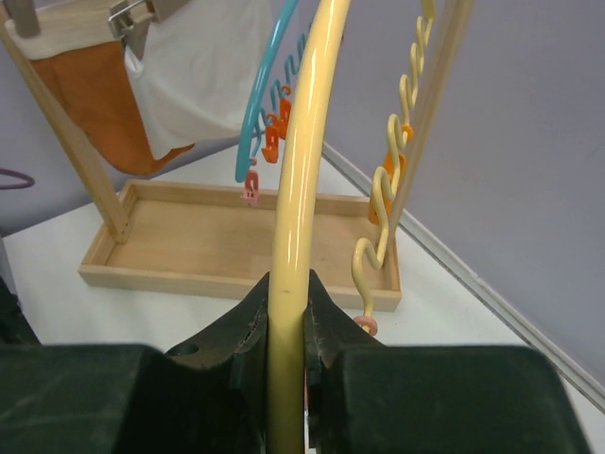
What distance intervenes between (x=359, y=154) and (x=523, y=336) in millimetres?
512

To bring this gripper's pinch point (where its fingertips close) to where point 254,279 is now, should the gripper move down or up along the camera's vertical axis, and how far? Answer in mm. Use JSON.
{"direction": "down", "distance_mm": 74}

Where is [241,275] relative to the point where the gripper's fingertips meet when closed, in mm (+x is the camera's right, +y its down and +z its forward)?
(-113, 67, 557)

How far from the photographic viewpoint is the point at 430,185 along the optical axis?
29.45 inches

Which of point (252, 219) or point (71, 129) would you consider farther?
point (252, 219)

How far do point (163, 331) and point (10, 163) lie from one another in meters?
0.434

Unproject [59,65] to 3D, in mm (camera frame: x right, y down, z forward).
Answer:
(-242, -162, 365)

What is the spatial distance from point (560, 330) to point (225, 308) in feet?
1.928

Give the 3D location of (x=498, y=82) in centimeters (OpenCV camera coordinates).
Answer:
(28.3, -21.4, 53.9)

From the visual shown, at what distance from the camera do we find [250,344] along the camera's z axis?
77 millimetres

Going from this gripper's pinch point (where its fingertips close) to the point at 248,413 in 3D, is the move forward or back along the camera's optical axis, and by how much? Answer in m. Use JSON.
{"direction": "back", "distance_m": 0.084}

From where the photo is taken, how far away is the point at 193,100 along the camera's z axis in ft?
1.451

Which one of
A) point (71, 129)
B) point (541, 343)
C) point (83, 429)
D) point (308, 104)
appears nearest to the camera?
point (83, 429)

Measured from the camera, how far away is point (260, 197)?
80.0 cm

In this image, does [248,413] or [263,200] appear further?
[263,200]

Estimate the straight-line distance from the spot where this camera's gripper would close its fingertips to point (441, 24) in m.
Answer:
0.375

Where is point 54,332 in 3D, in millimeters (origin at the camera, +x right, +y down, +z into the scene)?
(-425, 175, 629)

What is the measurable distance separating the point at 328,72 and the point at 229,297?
1.976 feet

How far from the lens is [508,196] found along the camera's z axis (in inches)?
24.10

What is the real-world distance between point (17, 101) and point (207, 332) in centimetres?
76.3

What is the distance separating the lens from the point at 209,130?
477 millimetres

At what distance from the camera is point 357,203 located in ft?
2.578

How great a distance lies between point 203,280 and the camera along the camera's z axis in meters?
0.641

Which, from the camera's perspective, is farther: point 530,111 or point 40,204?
point 40,204

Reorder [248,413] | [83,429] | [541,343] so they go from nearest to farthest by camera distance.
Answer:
[83,429]
[248,413]
[541,343]

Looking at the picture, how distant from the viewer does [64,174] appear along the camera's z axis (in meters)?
0.769

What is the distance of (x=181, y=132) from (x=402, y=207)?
36.0cm
